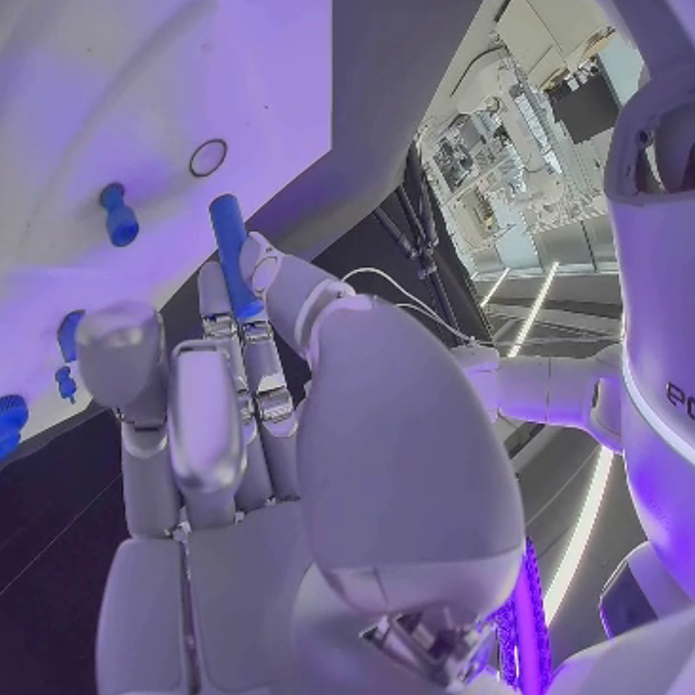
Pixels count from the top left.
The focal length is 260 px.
Prompt: Is the spot at (251, 200) nearer than 38 cm to the camera or not? (yes/no)
Response: Yes

Prompt: Has the spot at (287, 221) got more than 20 cm of space between it and the camera? (yes/no)
Response: Yes

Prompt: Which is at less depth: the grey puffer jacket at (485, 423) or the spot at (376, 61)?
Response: I'd need a view that shows the grey puffer jacket, and this one doesn't.

Prompt: Estimate how far from the lens the short blue peg at (116, 211) is.
Response: It's roughly 7.1 cm from the lens.

